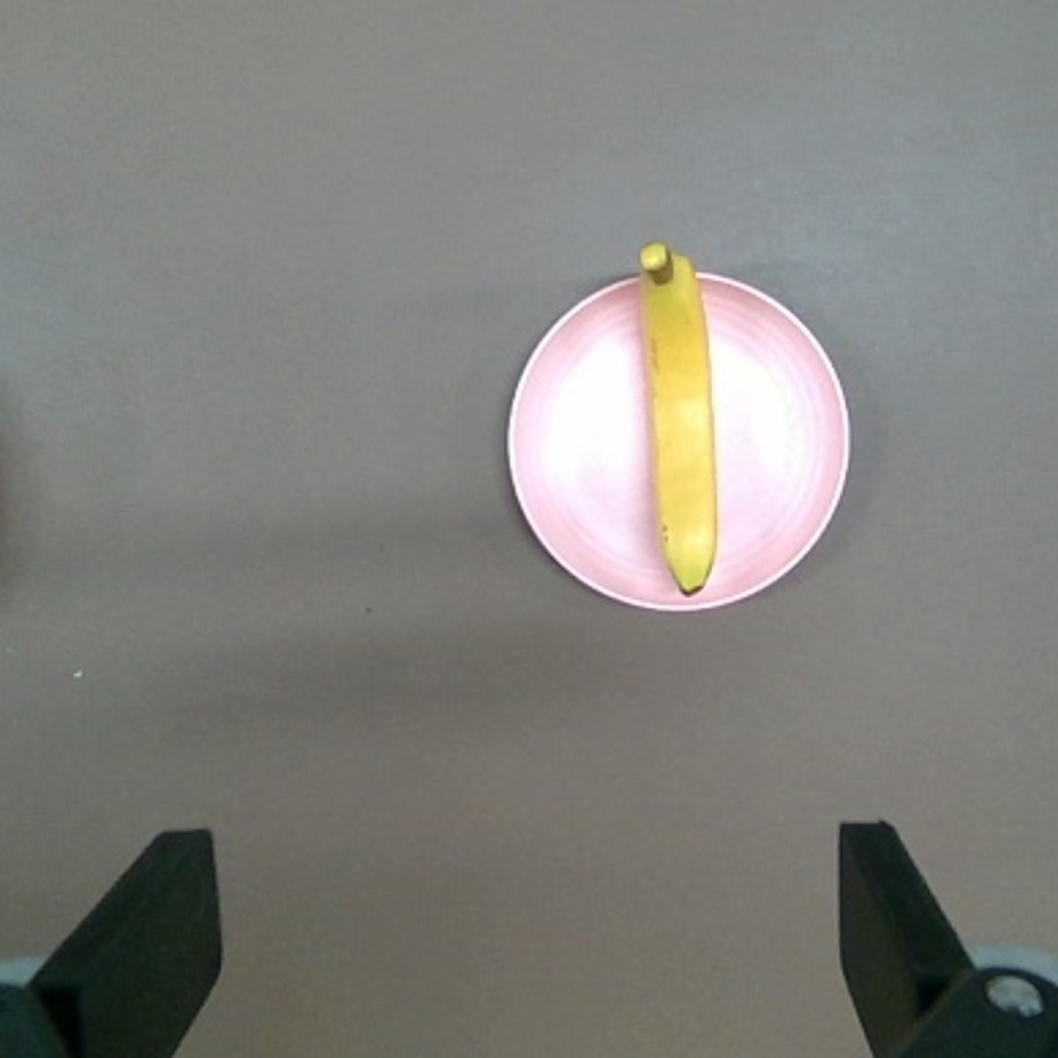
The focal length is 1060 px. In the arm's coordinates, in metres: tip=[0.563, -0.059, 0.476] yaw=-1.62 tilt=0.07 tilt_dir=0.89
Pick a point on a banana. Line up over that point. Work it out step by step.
Banana: at (674, 421)
Where the gripper would land: (620, 503)
Gap right in the image ≈ 0.032 m
Gap up in the image ≈ 0.051 m
Image right, in the arm's axes = (cos(yaw), sin(yaw)) = (cos(-1.62), sin(-1.62)) = (-0.049, -0.999)
Image up, in the arm's axes = (-sin(yaw), cos(yaw)) = (0.999, -0.049)
Move = gap right × image right + gap up × image up = 0.032 × (-0.049, -0.999) + 0.051 × (0.999, -0.049) = (0.049, -0.034) m
Goal = tip + move = (0.563, -0.059) + (0.049, -0.034) = (0.612, -0.093) m
Distance to move = √(0.049² + (-0.034)²) = 0.060 m
Lined up to begin with (within 0.02 m)? 0.060 ≥ 0.02, so no
